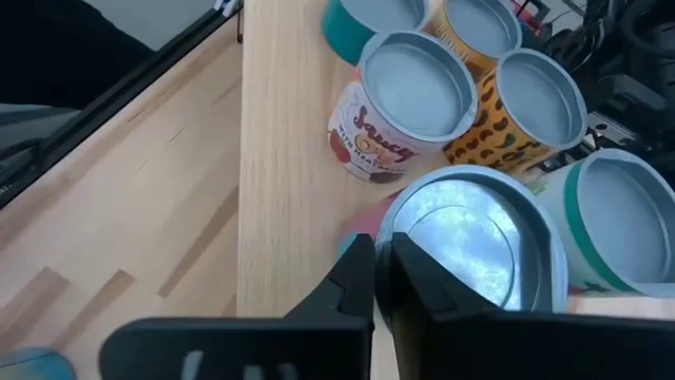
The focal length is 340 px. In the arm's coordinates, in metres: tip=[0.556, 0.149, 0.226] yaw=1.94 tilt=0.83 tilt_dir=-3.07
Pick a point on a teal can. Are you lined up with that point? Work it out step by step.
Teal can: at (357, 19)
Where the gripper would land if it went straight down: (279, 310)
Error right in the picture: about 0.006 m
Error up in the picture: about 0.148 m
Picture right, in the arm's axes = (cos(yaw), sin(yaw)) = (cos(1.94), sin(1.94)) = (-0.361, 0.933)
Picture up, in the arm's axes = (-sin(yaw), cos(yaw)) = (-0.933, -0.361)
Move = error right * picture right + error up * picture up = 0.006 * (-0.361, 0.933) + 0.148 * (-0.933, -0.361) = (-0.140, -0.048) m
Target = tip + move = (0.556, 0.149) + (-0.140, -0.048) = (0.416, 0.101) m
Distance to move = sqrt((-0.140)^2 + (-0.048)^2) = 0.148 m
Lined up (within 0.02 m)? 0.148 >= 0.02, so no
